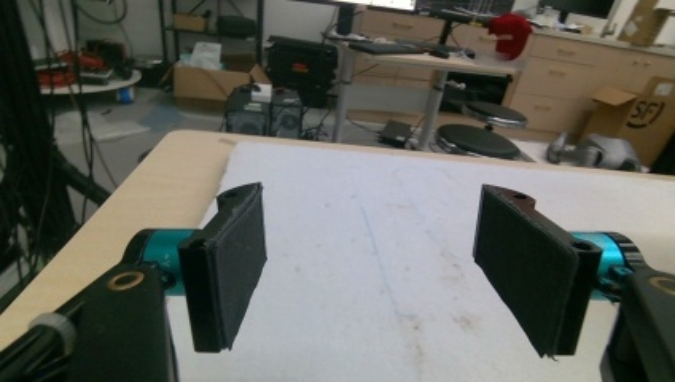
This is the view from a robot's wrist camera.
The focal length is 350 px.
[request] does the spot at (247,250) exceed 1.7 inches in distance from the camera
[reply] Yep
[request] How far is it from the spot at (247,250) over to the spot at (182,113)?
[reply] I get 2513 millimeters.
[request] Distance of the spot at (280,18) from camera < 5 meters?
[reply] Yep
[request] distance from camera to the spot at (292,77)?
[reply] Estimated at 2731 millimeters.
